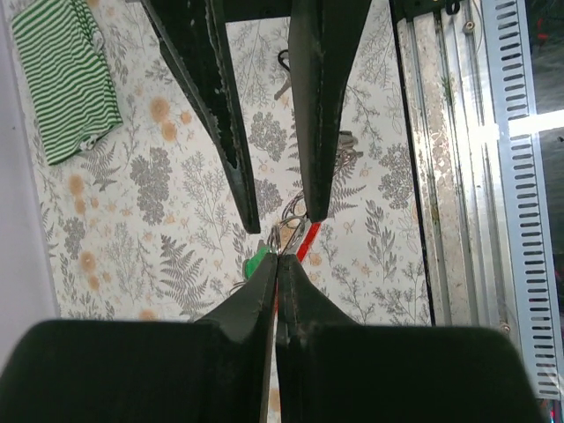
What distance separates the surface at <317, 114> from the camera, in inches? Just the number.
3.6
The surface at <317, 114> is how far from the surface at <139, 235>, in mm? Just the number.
569
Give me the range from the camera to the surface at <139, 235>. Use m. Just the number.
0.593
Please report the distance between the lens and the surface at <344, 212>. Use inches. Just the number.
18.0
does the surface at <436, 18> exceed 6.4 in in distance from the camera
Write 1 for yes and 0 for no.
1
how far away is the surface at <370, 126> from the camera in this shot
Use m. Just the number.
0.435
